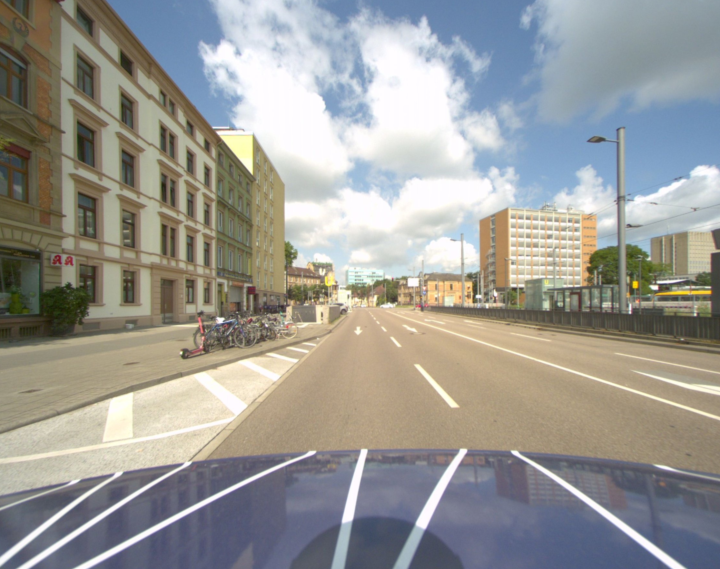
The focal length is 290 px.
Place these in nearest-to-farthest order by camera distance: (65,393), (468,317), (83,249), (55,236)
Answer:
(65,393), (55,236), (83,249), (468,317)

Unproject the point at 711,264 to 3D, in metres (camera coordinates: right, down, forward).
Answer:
(11.08, -0.63, 9.10)

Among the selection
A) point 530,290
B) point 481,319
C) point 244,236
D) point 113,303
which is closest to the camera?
point 113,303

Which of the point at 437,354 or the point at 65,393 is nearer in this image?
the point at 65,393

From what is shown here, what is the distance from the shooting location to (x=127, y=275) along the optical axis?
19.5 m

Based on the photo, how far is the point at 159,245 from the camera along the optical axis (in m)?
19.8

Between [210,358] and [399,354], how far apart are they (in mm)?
5421

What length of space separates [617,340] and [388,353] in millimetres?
9763

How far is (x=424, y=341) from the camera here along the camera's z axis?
11418 millimetres

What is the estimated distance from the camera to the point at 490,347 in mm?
9885

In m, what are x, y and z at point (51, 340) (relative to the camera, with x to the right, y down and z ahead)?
(-12.68, 2.35, 12.18)

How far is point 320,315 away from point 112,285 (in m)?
18.4

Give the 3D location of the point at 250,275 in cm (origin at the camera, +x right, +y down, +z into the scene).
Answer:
(-1308, -93, 3562)

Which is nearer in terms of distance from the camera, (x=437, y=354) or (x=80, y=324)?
(x=437, y=354)

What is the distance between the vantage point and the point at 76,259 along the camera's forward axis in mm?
14258

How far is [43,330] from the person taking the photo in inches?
491

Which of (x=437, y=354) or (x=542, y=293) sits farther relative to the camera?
(x=542, y=293)

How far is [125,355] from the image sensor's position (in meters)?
9.33

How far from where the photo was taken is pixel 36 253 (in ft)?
40.6

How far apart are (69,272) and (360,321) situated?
1830cm

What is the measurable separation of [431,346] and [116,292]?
676 inches

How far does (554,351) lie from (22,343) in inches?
755

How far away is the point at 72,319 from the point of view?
41.3ft
